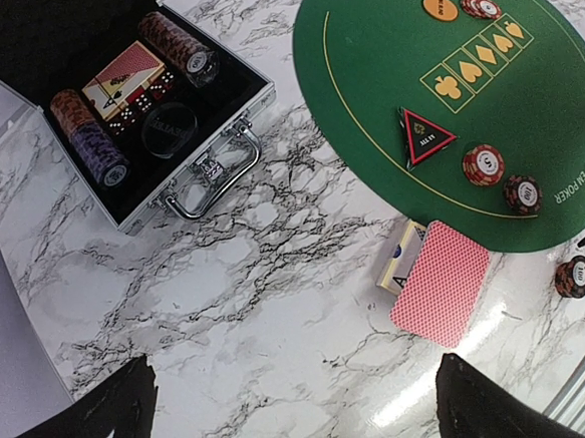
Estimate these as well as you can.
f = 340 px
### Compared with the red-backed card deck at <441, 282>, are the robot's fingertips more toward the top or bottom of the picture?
bottom

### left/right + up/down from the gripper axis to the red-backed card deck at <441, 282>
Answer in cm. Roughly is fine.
right: 12, then down: 8

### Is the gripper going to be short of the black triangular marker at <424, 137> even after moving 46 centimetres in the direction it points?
no

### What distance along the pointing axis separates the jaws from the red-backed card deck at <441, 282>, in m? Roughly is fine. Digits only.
0.15

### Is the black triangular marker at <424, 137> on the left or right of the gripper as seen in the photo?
right

